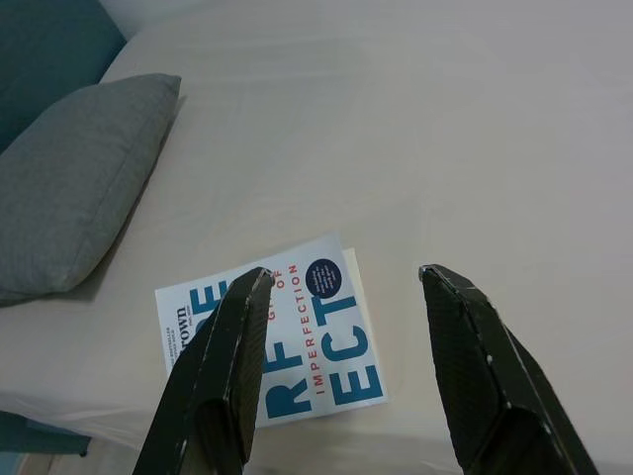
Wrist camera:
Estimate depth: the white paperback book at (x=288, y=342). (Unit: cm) 35.2 centimeters.
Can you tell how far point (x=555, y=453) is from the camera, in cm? 6.0 centimeters.
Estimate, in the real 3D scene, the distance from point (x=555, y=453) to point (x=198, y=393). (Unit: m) 0.057 meters.
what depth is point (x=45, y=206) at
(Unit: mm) 475 millimeters.
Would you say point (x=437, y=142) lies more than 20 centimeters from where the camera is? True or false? True.
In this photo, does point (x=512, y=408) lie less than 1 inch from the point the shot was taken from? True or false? False.
